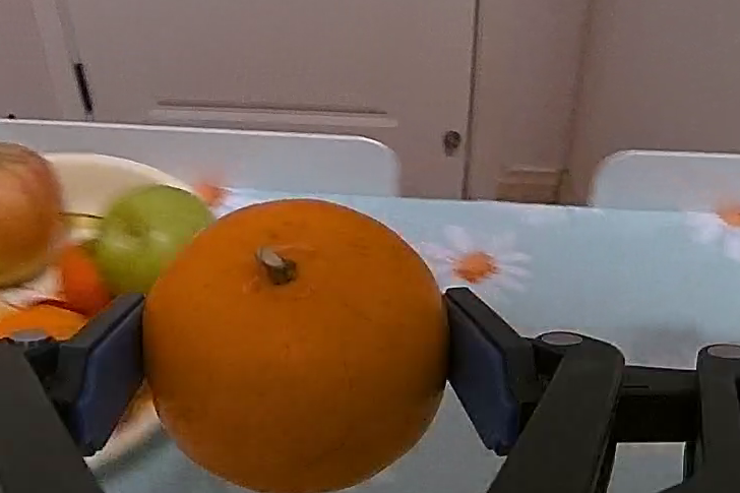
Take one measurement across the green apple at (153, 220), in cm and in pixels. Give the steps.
Real span ≈ 4.9 cm
Endpoints: (102, 278), (182, 189)
Span in pixels = √((182 − 102)² + (278 − 189)²) = 120 px
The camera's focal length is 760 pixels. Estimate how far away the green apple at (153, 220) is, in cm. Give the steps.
Distance from the camera = focal length × real span ÷ span in pixels = 760 × 4.9 ÷ 120 = 31.0 cm
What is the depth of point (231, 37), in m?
1.39
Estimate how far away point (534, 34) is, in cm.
127.5
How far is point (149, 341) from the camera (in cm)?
13.1
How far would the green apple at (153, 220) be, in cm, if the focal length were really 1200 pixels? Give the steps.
Distance from the camera = focal length × real span ÷ span in pixels = 1200 × 4.9 ÷ 120 = 49.0 cm
